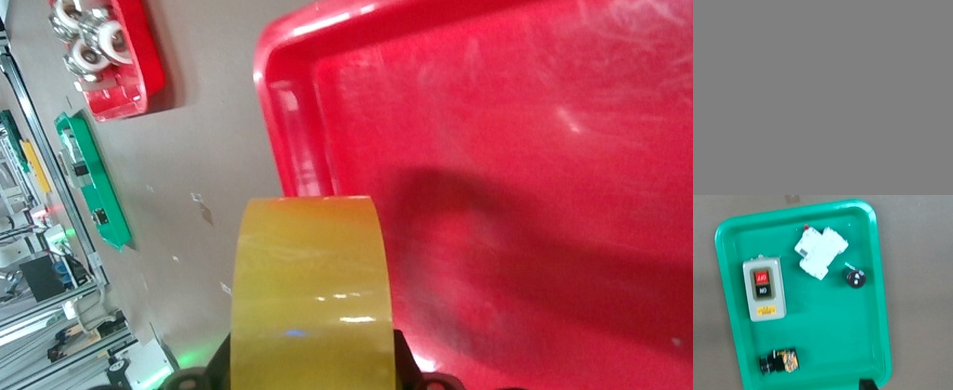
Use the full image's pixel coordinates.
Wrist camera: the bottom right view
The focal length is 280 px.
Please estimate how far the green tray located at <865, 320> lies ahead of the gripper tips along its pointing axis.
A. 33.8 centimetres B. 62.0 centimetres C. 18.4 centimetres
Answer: A
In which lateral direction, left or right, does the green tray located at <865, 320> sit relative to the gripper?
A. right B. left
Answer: A
